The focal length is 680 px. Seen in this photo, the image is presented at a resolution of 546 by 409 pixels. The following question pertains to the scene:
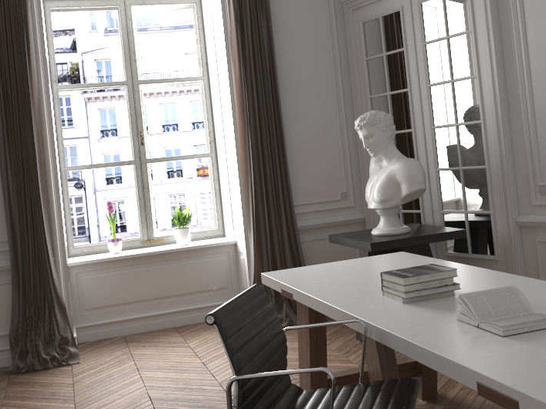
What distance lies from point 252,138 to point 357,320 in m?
3.40

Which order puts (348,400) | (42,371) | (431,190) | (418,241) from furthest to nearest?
(431,190) → (42,371) → (418,241) → (348,400)

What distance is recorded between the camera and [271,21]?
586 cm

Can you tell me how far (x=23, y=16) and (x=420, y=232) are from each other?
11.3 feet

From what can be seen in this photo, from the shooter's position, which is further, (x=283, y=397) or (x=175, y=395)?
(x=175, y=395)

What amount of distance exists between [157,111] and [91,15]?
153 cm

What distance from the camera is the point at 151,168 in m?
9.15

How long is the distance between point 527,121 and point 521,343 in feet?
9.66

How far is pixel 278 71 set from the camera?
5.95 m

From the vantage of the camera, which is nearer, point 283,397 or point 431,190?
point 283,397

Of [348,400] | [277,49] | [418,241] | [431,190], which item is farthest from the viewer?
[277,49]

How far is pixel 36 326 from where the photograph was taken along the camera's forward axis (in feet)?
17.3

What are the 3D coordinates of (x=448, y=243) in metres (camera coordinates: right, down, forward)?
(1.37, 0.30, 5.40)

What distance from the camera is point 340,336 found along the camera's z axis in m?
5.26

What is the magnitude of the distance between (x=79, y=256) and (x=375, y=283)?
363cm

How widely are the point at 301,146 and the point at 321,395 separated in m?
3.72

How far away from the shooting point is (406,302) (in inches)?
111

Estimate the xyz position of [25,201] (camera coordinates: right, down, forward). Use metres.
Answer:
(-1.93, -0.03, 5.29)

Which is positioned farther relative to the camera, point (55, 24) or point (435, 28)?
point (55, 24)

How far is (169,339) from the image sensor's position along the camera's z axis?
5660mm

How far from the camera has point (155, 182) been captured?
918cm

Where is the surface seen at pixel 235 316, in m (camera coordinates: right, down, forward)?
(-0.12, 0.37, 2.29)

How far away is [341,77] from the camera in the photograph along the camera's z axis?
6.13 m
